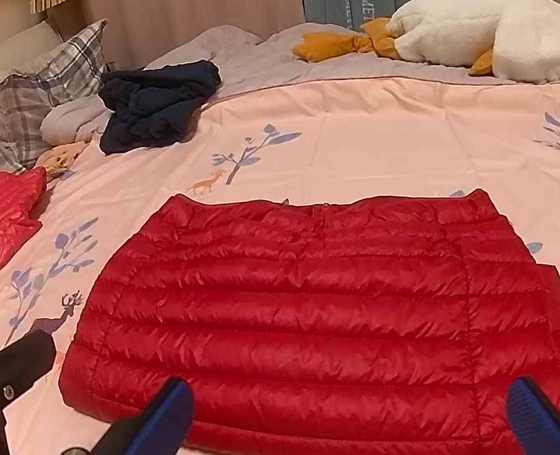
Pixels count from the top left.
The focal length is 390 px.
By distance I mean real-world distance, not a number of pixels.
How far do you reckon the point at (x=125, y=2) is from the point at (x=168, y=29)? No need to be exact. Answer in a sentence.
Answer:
The straight-line distance between the point at (x=125, y=2) and the point at (x=168, y=29) is 27 centimeters.
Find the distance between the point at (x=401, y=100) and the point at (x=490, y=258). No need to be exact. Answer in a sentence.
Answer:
The Euclidean distance from the point at (x=401, y=100) to the point at (x=490, y=258) measures 52 centimeters.
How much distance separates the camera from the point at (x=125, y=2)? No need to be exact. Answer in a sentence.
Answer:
The depth at the point at (x=125, y=2) is 140 centimeters.
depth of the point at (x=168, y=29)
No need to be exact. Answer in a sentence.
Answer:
Along the camera's viewing axis, the point at (x=168, y=29) is 146 centimeters out.
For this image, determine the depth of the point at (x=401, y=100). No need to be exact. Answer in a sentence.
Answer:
Measured from the camera, the point at (x=401, y=100) is 71 centimeters away.
